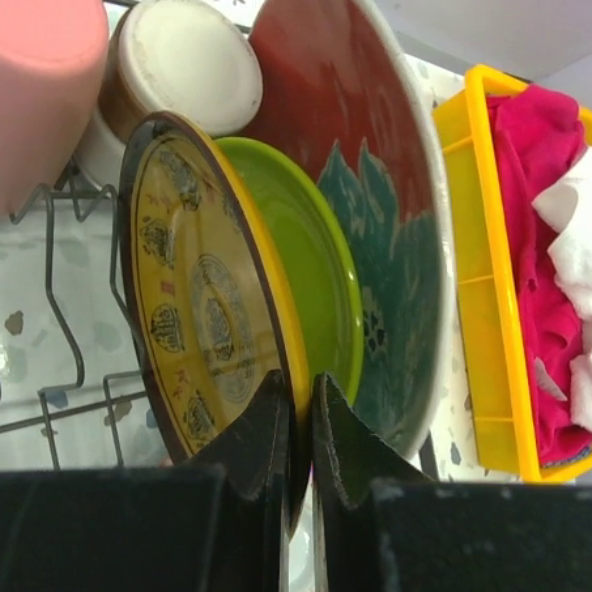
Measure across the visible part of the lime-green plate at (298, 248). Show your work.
True size ≈ 10.1 cm
Edges: (262, 143), (358, 384)
Apparent size = √((358 - 262)² + (384 - 143)²) = 259 px
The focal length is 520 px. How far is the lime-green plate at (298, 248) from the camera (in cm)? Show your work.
Depth = focal length · true size / apparent size = 520 · 10.1 / 259 = 20.3 cm
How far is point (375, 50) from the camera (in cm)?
15.2
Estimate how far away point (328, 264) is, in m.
0.193
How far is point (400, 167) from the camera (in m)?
0.158
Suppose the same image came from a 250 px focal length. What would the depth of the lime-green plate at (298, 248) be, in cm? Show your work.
Depth = focal length · true size / apparent size = 250 · 10.1 / 259 = 9.7 cm
